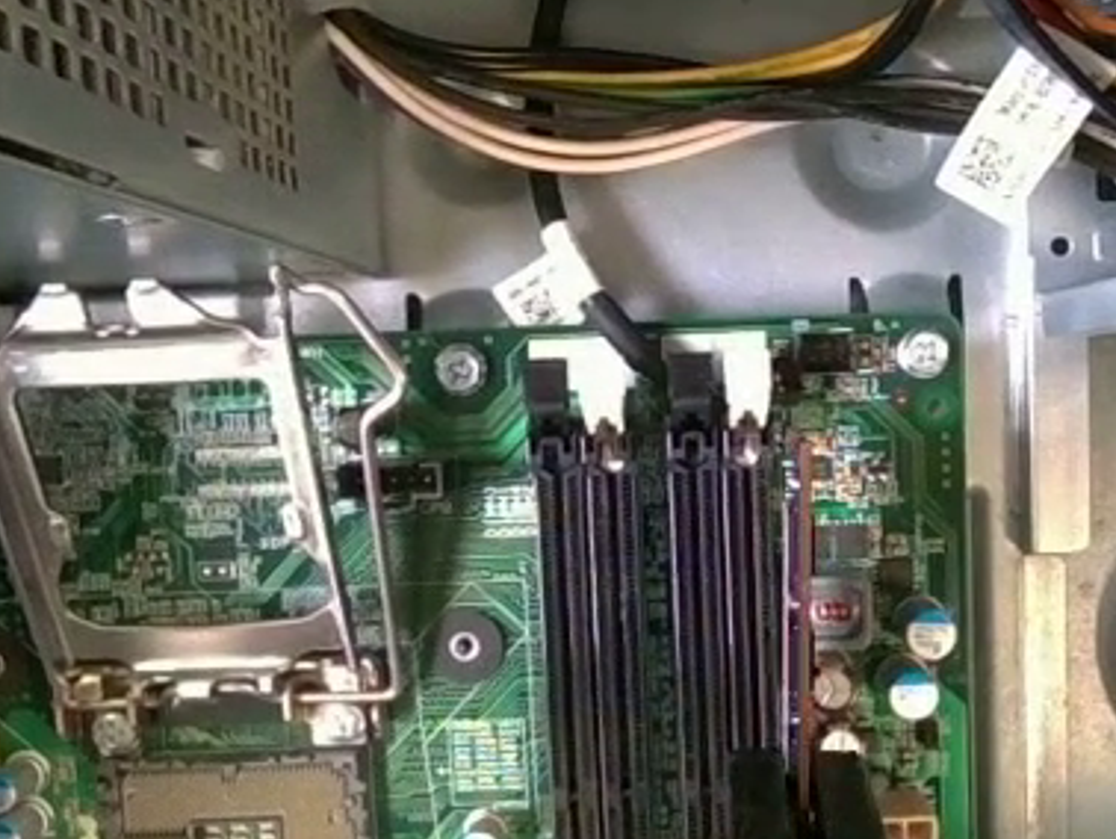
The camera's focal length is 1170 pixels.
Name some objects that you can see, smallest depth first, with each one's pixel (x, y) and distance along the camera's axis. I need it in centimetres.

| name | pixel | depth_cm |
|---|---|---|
| colored wire bundle | [541, 128] | 17.6 |
| black cable | [603, 60] | 17.7 |

